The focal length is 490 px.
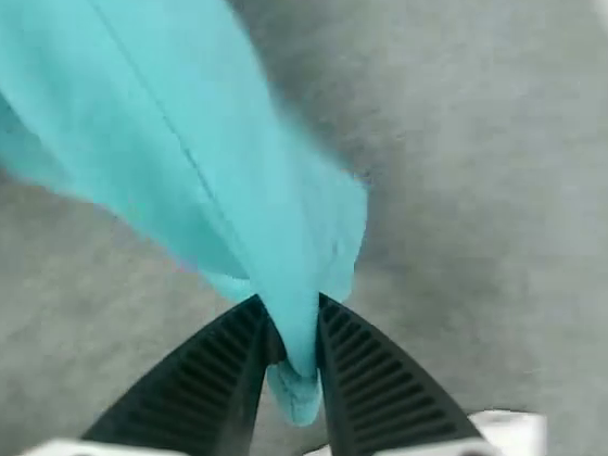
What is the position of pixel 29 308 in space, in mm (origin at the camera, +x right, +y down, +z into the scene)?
(-140, 41, 261)

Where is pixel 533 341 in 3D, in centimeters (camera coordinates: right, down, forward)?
(16.1, 8.0, 33.8)

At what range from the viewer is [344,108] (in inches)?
11.32

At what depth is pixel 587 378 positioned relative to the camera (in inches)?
13.96

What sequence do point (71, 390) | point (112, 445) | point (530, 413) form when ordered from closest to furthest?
point (112, 445) → point (71, 390) → point (530, 413)

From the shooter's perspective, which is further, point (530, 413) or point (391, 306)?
point (530, 413)

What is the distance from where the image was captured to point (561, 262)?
0.337 m

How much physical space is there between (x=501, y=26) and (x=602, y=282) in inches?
7.72

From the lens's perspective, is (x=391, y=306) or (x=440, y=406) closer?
(x=440, y=406)

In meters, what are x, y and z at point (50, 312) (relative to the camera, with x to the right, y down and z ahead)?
(-0.131, 0.044, 0.263)

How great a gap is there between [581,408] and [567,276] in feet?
0.340

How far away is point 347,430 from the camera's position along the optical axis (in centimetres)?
8.7

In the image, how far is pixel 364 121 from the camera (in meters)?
0.291

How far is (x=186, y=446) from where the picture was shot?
0.081 meters

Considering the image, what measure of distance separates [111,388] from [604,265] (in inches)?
13.22

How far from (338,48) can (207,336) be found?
0.220 metres

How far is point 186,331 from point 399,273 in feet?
0.435

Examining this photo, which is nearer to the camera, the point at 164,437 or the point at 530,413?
the point at 164,437

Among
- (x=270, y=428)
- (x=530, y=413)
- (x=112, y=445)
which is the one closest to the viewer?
(x=112, y=445)

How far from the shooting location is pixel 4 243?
254 millimetres

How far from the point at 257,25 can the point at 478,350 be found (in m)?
0.248

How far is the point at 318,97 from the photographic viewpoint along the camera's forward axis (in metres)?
0.283

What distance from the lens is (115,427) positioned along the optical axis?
8.3 centimetres
